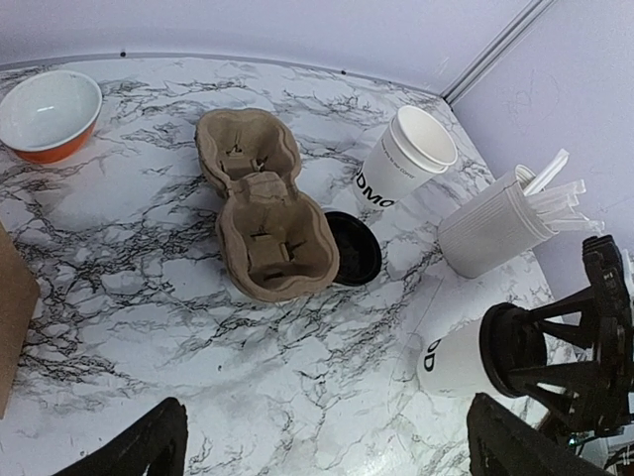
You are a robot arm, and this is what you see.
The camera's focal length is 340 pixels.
Which direction, left or right, would a camera pan that heads toward the lidless white cup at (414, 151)? right
The lidless white cup would fall on which page of a book spread, right or left, if the image is printed as-is? right
If the black lid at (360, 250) is the target, is a leftward correction in the camera view the wrong move? yes
